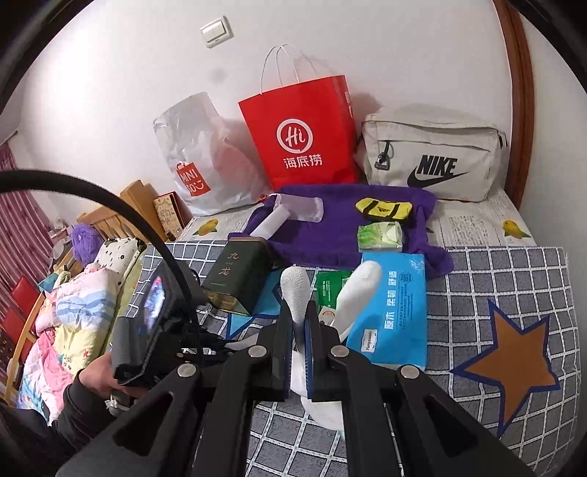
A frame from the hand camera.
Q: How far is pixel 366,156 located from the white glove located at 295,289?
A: about 45.6 cm
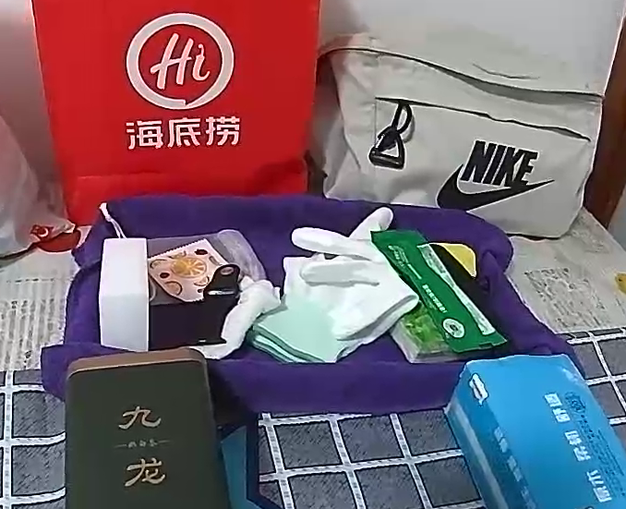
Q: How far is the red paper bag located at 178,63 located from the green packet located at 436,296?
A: about 27.1 cm
